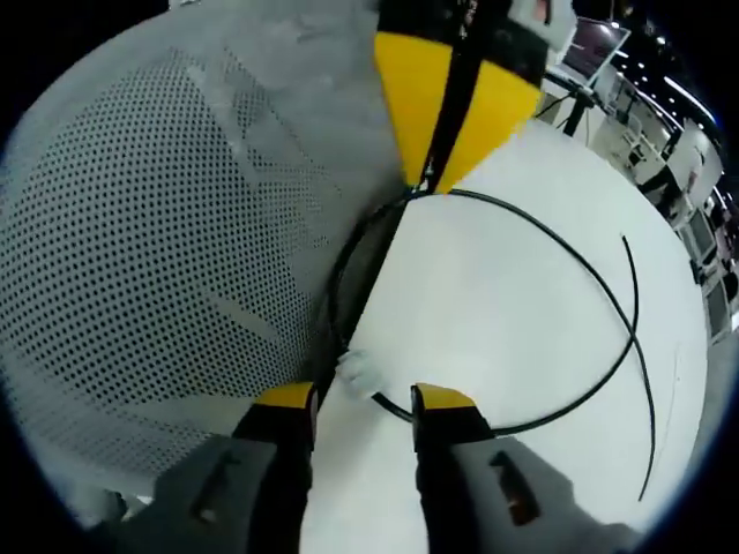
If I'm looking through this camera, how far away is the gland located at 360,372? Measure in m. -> 0.149 metres
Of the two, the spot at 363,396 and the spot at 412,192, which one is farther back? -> the spot at 412,192
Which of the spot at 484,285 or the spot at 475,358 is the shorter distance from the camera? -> the spot at 475,358
